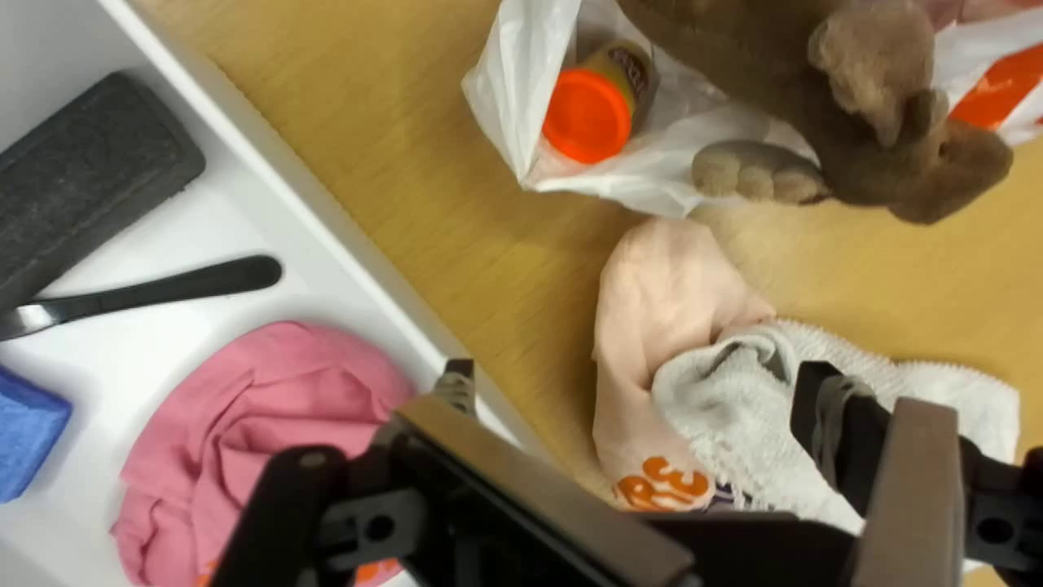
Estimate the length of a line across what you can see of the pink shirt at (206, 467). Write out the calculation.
Actual size ≈ 17.8 cm
Opposite edges: (115, 541), (367, 340)
Apparent size = √((367 - 115)² + (541 - 340)²) = 322 px
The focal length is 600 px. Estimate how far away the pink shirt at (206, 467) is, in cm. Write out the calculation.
Depth = focal length × actual size / apparent size = 600 × 17.8 / 322 = 33.2 cm
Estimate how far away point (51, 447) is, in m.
0.32
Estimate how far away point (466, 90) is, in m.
0.30
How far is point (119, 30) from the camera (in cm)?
28.5
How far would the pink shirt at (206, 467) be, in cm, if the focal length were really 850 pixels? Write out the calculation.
Depth = focal length × actual size / apparent size = 850 × 17.8 / 322 = 47.0 cm
